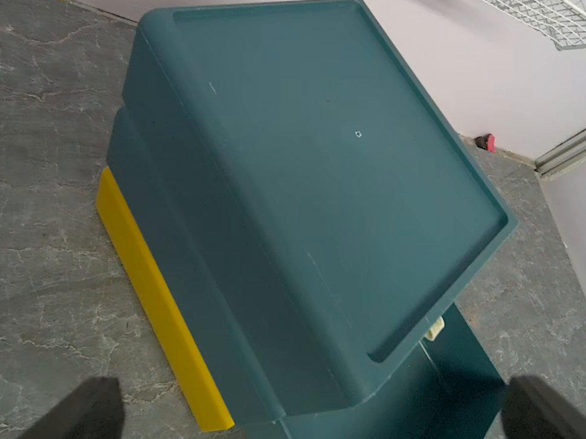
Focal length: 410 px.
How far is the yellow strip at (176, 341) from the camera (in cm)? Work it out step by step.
Physical size ≈ 19.6 cm
Endpoints: (99, 183), (219, 430)
Apparent size = √((219 − 99)² + (430 − 183)²) = 275 px
Distance from the camera = focal length × physical size / apparent size = 410 × 19.6 / 275 = 29.2 cm
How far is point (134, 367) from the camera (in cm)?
32.7
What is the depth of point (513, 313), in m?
0.590
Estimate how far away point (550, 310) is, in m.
0.642
